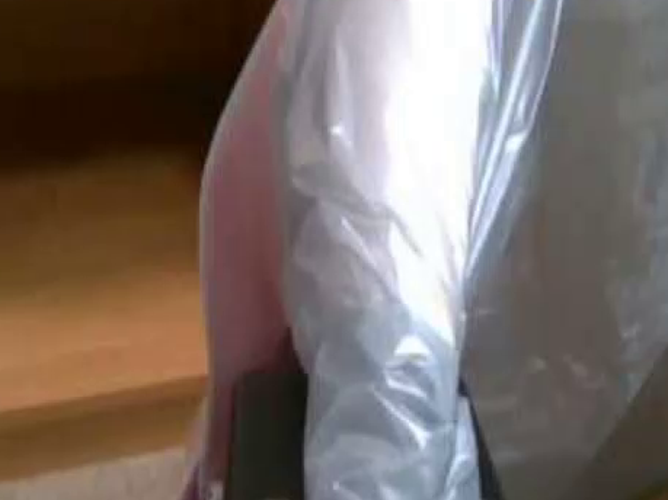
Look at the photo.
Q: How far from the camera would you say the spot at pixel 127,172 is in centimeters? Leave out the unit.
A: 57.9
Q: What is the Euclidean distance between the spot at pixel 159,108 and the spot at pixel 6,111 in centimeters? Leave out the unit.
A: 13.2
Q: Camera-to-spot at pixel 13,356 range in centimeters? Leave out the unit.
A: 45.1
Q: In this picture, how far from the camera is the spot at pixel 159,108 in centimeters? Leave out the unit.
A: 63.9
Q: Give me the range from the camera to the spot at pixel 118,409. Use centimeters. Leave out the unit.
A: 46.8
